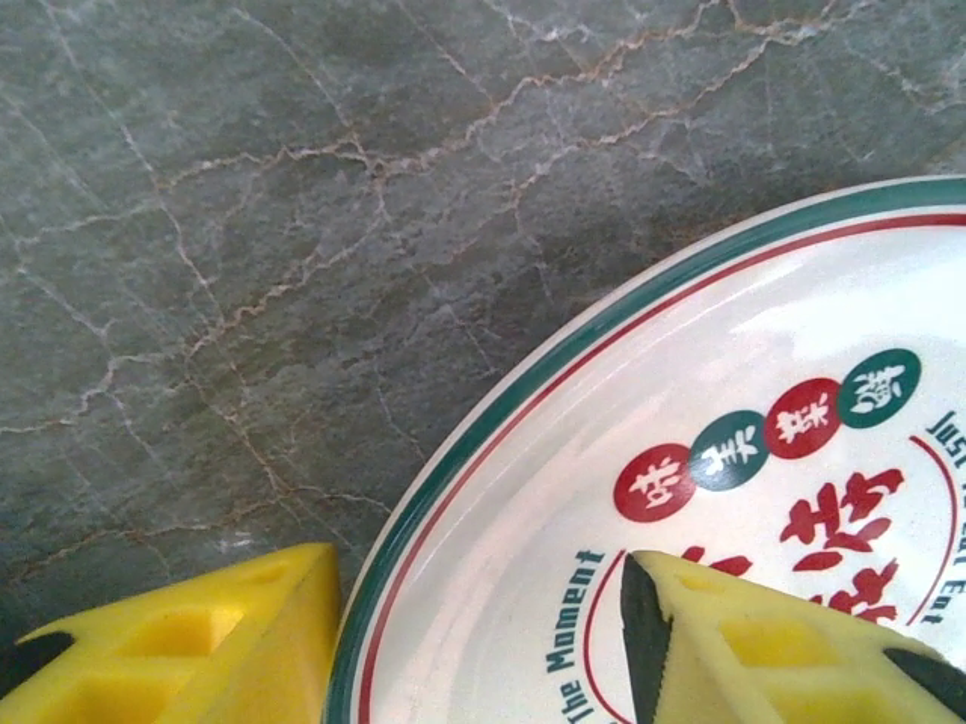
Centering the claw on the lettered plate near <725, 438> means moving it 0.041 metres right and 0.017 metres up.
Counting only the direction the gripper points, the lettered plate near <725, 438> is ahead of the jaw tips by 0.017 metres.
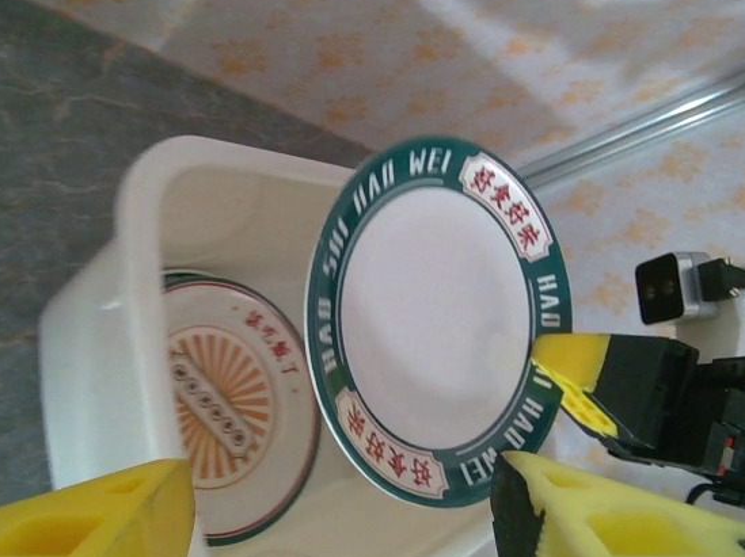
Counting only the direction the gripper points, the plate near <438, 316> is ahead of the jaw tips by 0.178 metres.
